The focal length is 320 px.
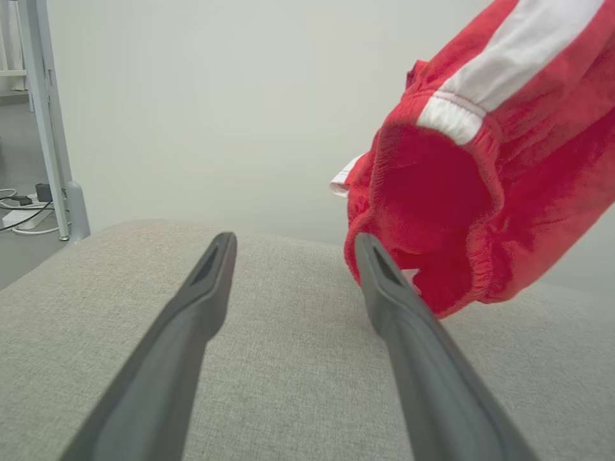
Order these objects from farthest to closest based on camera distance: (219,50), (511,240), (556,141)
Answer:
(219,50)
(511,240)
(556,141)

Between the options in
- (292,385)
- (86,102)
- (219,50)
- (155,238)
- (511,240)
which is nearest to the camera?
(511,240)

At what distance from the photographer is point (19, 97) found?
2370 mm

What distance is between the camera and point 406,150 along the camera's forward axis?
16.8 cm

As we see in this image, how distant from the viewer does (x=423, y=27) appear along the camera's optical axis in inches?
21.16

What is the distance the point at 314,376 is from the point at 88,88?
0.79m

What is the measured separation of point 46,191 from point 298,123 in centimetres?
101.8

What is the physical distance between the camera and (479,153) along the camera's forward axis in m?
0.14

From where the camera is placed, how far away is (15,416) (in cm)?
19.0

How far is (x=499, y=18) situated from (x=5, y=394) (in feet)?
1.17

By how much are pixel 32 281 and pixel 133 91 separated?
509 millimetres

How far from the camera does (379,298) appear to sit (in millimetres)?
81

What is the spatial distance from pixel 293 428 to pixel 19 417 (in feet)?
0.57

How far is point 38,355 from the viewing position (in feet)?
0.76

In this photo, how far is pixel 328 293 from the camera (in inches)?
13.07

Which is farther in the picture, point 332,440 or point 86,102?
point 86,102

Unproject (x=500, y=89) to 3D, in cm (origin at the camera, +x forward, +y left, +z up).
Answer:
(12.7, -8.0, 5.9)

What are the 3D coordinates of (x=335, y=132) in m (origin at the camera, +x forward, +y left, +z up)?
(0.639, -0.057, 0.202)

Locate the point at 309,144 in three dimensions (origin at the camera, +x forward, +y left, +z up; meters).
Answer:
(0.658, -0.003, 0.182)

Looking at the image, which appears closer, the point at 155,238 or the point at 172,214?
the point at 155,238

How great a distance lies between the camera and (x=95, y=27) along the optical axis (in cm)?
61.3

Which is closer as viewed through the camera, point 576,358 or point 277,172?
point 576,358

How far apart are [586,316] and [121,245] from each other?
0.56 meters
